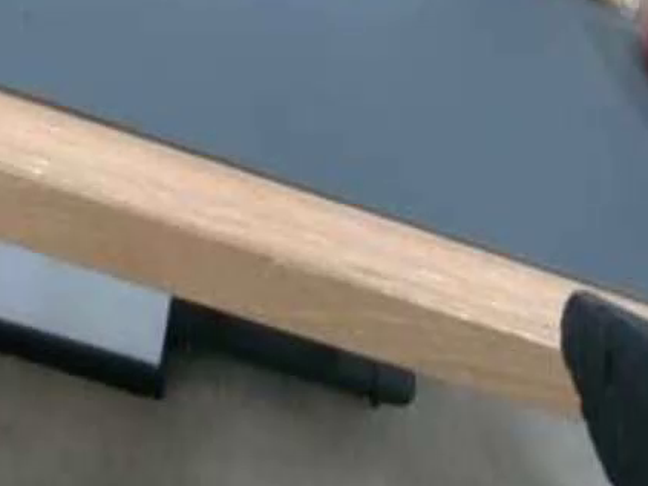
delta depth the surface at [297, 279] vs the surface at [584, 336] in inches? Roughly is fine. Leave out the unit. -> 5
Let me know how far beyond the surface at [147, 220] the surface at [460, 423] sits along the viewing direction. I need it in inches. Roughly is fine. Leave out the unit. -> 46
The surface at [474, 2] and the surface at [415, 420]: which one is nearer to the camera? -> surface at [474, 2]
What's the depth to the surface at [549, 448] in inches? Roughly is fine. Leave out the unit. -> 58
